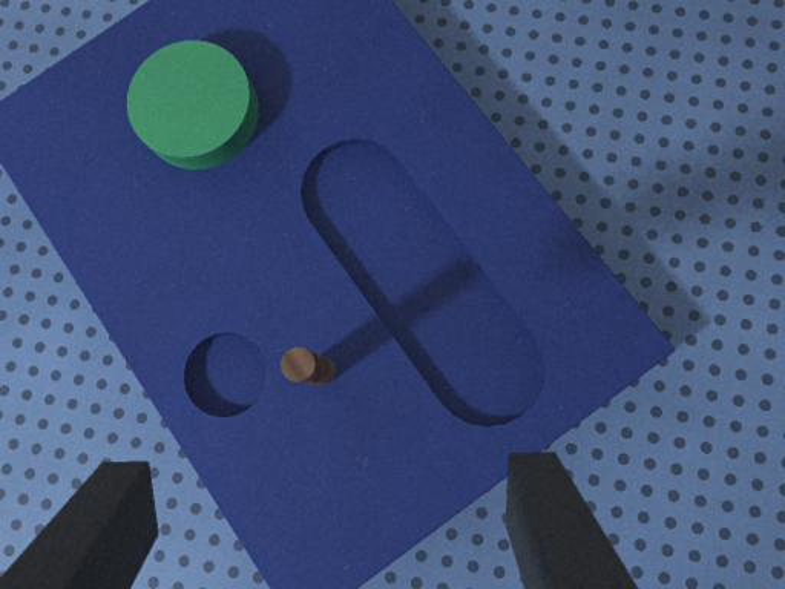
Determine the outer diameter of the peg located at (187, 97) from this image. 4.0 cm
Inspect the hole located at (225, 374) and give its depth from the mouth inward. 0.6 cm
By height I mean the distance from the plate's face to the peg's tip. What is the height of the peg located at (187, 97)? 1.2 cm
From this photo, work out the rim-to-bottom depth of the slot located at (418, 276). 0.5 cm
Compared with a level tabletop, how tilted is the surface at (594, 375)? 0 deg
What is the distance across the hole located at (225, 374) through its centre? 2.7 cm
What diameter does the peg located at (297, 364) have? 0.9 cm
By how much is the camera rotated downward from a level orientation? 80 deg
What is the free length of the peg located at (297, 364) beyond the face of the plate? 3.7 cm
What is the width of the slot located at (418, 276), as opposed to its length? 3.6 cm
